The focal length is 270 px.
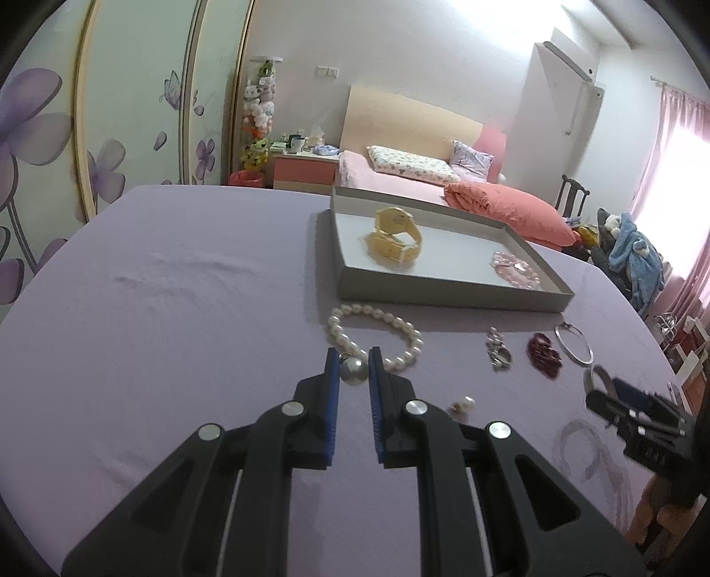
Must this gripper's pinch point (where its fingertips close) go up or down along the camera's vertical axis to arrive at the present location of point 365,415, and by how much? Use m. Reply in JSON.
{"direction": "down", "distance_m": 0.045}

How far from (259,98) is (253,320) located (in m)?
1.978

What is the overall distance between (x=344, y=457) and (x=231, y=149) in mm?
2269

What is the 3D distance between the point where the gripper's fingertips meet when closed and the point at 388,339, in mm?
90

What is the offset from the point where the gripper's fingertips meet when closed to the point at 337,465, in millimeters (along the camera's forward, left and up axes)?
(2, 9, -66)

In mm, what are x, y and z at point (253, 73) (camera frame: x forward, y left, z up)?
(1398, 724, 1558)

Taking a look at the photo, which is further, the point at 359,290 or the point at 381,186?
the point at 381,186

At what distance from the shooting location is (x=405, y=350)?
8.29 inches

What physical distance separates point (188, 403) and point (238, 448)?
106 mm

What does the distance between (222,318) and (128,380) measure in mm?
92

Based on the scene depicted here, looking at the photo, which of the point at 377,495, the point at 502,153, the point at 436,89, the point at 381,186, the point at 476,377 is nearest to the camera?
the point at 377,495

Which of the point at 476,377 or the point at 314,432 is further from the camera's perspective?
the point at 476,377

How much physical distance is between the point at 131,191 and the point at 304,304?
0.425 meters

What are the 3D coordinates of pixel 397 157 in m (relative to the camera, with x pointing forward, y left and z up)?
(1.761, -0.314, 0.940)

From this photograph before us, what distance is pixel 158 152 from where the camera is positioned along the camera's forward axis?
0.866m

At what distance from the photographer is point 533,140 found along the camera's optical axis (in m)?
1.971

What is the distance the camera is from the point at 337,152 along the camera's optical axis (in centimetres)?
183.6

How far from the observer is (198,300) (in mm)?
205

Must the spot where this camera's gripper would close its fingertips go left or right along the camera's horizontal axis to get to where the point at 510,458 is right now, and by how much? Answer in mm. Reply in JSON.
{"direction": "right", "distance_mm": 40}

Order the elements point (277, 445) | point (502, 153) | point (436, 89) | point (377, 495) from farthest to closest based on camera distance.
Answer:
1. point (502, 153)
2. point (436, 89)
3. point (377, 495)
4. point (277, 445)

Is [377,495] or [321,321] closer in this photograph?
[377,495]

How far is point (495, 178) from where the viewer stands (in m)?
2.136

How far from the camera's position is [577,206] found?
2.003m

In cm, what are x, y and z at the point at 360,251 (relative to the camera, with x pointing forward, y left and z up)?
(30.9, -0.8, 4.4)

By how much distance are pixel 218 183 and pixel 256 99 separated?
2.267 ft

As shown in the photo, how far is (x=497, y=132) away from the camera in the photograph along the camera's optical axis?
1.896 metres

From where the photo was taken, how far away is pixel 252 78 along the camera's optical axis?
55.48 inches
